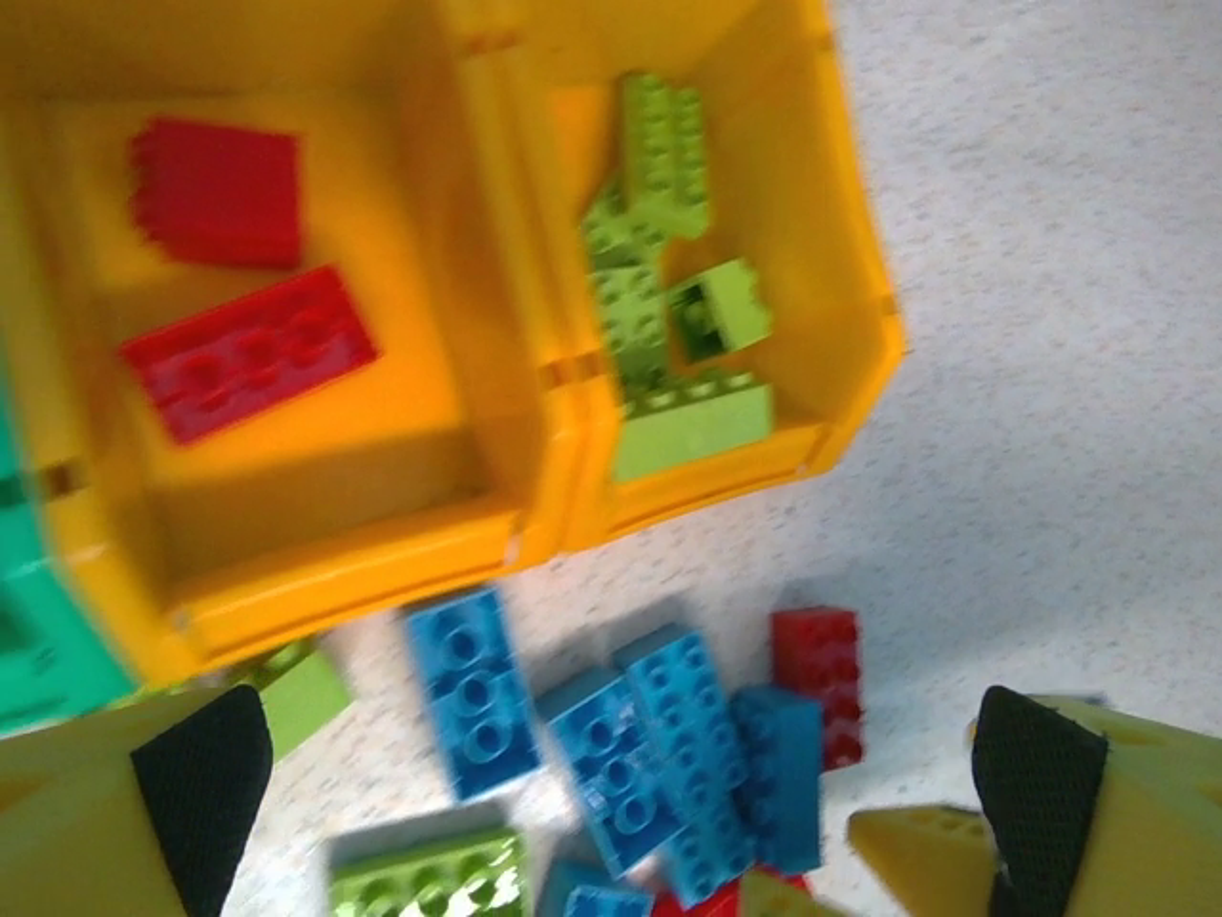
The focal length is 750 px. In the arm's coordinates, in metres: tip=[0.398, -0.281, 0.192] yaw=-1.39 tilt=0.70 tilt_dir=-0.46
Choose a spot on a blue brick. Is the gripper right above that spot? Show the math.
Blue brick: at (461, 648)
Spot straight below the gripper: (407, 602)
Offset right in the image: about 0.020 m
Offset up in the image: about -0.017 m
Image right, in the arm's axes = (cos(yaw), sin(yaw)) = (cos(-1.39), sin(-1.39)) = (0.180, -0.984)
Image up, in the arm's axes = (-sin(yaw), cos(yaw)) = (0.984, 0.180)
Move = offset right * image right + offset up * image up = 0.020 * (0.180, -0.984) + (-0.017) * (0.984, 0.180) = (-0.013, -0.023) m
Target = tip + move = (0.398, -0.281) + (-0.013, -0.023) = (0.385, -0.304) m
Length of the move = sqrt((-0.013)^2 + (-0.023)^2) = 0.026 m
Lined up (within 0.02 m)? 0.026 >= 0.02, so no
